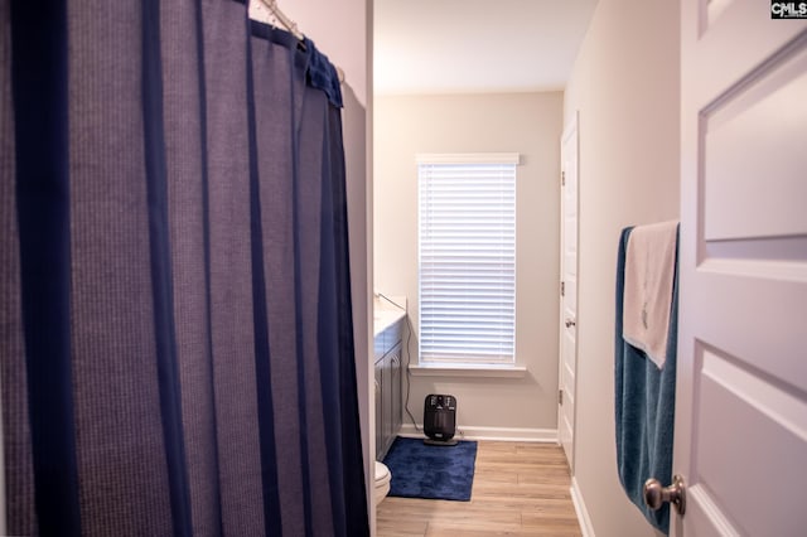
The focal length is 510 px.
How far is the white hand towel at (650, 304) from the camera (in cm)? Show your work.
Edge pixels: (670, 220), (658, 368)
True size ≈ 39.0 cm
Size in pixels = √((670 - 658)² + (368 - 220)²) = 148 px
Depth = focal length × true size / size in pixels = 510 × 39.0 / 148 = 134.4 cm
